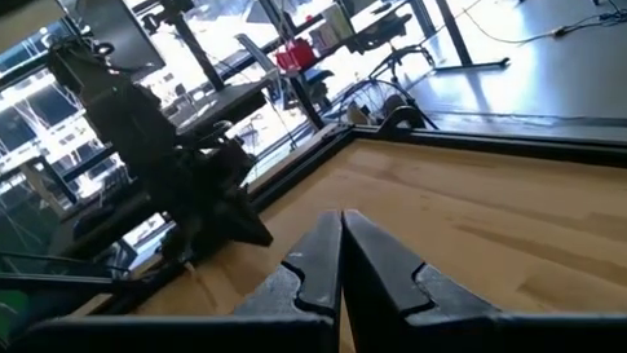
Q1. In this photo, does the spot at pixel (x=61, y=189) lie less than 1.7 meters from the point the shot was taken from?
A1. nope

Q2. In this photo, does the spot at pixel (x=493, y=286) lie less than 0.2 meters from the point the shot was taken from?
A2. nope

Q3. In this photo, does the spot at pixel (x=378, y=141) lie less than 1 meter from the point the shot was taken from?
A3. yep

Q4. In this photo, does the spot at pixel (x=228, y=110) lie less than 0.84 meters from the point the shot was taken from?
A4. nope

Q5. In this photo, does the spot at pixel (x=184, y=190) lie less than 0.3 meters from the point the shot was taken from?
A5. nope

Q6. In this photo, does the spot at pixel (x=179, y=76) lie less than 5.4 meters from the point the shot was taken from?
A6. yep

